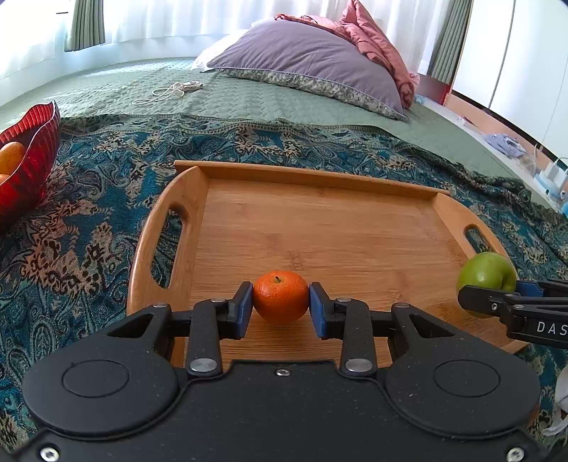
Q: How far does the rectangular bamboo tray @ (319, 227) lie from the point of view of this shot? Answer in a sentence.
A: It's roughly 252 mm from the lens.
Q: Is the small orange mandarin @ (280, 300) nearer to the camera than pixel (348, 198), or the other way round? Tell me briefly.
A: The small orange mandarin @ (280, 300), it seems.
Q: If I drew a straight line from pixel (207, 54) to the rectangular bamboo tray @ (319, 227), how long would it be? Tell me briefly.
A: 935 mm
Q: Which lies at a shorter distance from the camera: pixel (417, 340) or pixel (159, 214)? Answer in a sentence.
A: Pixel (417, 340) is the nearer one.
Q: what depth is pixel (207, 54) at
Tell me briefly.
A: 836 mm.
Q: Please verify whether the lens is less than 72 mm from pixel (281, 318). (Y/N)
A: N.
